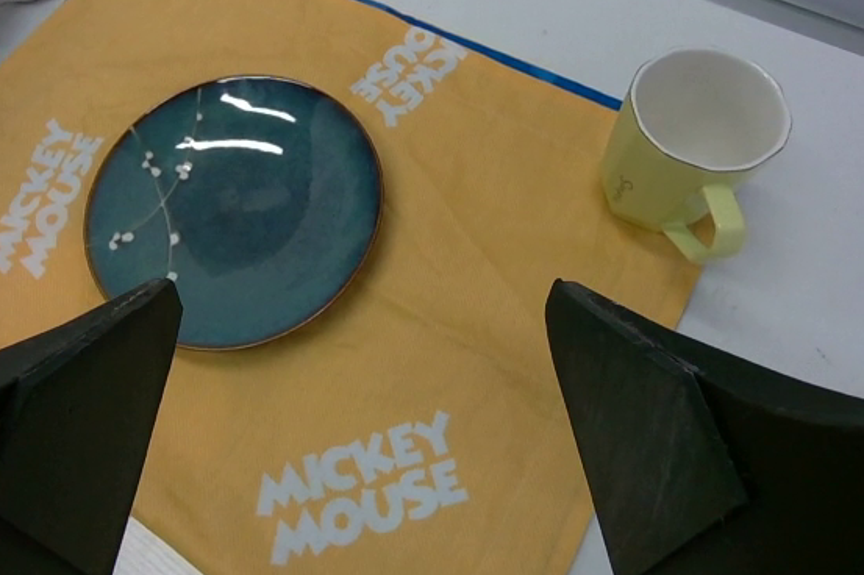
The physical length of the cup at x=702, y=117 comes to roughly 110 millimetres.
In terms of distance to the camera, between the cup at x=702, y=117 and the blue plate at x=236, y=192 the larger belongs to the blue plate.
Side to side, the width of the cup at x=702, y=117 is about 75 millimetres.
